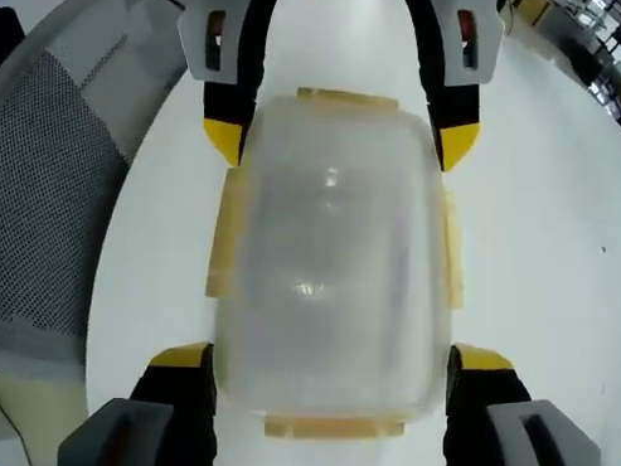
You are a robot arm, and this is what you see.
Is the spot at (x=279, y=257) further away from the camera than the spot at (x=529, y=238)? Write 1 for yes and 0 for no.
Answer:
0
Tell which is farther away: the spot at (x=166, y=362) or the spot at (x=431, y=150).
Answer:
spot at (x=431, y=150)
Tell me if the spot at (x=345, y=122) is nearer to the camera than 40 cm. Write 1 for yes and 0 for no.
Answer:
1
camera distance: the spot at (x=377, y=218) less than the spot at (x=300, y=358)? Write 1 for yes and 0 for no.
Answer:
0
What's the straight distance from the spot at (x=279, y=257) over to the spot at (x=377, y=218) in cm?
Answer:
6.4
